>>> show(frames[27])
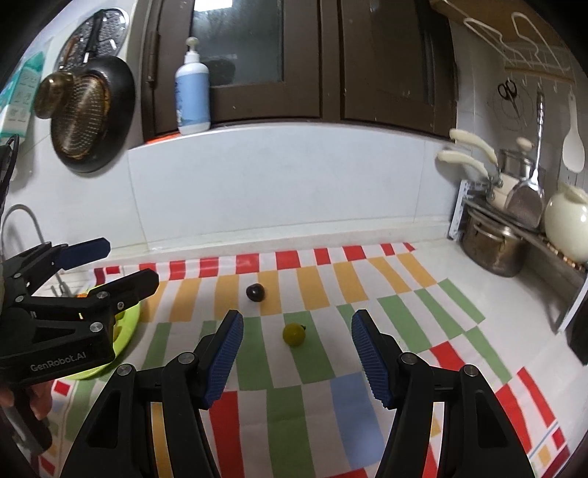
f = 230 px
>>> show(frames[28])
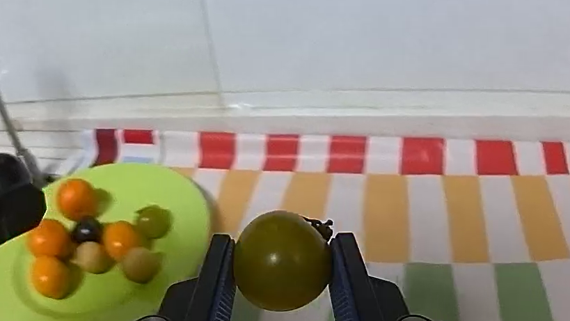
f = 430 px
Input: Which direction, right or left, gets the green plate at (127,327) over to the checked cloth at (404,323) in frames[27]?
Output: right
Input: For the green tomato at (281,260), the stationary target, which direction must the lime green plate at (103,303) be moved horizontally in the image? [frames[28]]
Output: right
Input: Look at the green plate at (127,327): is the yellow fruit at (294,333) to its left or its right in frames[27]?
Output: right
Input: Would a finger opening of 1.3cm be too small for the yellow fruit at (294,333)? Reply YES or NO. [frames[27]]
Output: YES
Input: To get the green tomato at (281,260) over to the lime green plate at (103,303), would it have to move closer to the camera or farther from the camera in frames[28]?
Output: farther
